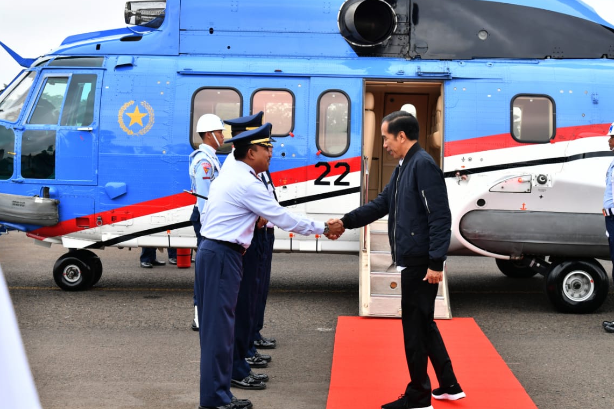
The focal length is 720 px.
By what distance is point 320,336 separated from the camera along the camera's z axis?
298 inches

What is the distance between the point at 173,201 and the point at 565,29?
17.8 feet

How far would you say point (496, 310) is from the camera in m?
9.01

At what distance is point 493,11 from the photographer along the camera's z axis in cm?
907

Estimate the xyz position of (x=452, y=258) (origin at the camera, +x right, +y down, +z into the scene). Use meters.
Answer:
(2.89, 1.06, 14.41)

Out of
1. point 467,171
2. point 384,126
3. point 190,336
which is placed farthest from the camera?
point 467,171

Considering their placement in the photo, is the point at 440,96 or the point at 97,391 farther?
the point at 440,96

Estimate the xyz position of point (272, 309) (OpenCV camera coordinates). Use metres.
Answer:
(-0.42, 1.29, 8.89)

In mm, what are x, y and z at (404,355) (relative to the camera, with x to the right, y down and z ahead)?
(879, 1363, 6552)

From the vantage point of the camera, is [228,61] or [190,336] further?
[228,61]

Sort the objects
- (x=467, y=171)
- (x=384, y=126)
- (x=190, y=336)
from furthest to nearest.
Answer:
(x=467, y=171) > (x=190, y=336) > (x=384, y=126)

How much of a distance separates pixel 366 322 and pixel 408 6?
4034 mm

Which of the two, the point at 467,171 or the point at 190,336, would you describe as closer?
the point at 190,336

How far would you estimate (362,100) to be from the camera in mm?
8988

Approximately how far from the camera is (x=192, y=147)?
9.06m

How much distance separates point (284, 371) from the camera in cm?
633

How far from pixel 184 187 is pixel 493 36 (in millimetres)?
4340

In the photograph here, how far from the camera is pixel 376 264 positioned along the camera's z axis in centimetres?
838

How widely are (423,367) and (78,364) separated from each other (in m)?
3.15

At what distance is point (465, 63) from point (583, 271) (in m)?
2.91

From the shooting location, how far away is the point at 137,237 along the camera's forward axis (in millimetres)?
9244

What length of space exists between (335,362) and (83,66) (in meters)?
5.42

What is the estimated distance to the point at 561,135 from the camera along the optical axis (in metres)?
8.86
